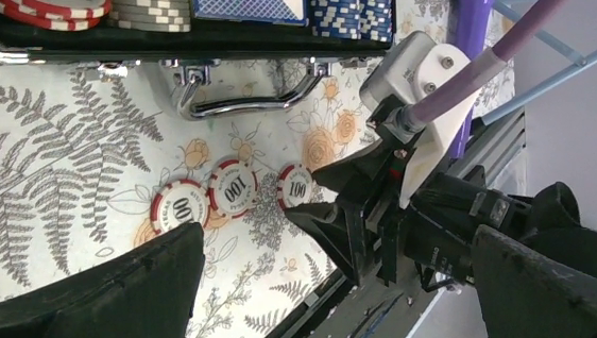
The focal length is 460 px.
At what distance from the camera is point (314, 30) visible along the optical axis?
0.32 meters

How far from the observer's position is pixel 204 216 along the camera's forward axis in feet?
0.98

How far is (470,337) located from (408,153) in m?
0.56

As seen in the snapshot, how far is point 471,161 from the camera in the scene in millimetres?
616

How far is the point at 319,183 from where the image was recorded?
364mm

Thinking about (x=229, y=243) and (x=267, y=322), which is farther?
(x=267, y=322)

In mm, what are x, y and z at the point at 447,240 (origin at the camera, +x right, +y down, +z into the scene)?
(82, 40, 245)

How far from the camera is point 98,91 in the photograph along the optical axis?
0.803 feet

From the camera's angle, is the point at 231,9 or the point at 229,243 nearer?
the point at 231,9

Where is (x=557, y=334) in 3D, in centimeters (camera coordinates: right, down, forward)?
(5.0, 3.2, 8.3)

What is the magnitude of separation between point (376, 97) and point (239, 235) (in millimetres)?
164

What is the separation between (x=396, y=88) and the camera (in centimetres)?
19.4

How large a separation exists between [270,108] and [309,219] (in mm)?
82

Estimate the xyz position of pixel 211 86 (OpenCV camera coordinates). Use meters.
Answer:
(-0.054, -0.052, 0.296)

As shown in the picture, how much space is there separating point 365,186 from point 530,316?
0.15 metres

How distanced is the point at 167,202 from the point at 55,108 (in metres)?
0.08

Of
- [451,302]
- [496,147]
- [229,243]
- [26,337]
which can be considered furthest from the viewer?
[496,147]

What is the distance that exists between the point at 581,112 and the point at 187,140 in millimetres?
677

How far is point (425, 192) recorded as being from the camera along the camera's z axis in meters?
0.25

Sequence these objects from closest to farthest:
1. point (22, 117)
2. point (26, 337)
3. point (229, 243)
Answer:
point (26, 337) → point (22, 117) → point (229, 243)

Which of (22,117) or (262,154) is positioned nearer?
(22,117)

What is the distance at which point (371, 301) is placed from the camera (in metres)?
0.46

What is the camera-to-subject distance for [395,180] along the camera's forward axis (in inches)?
9.64
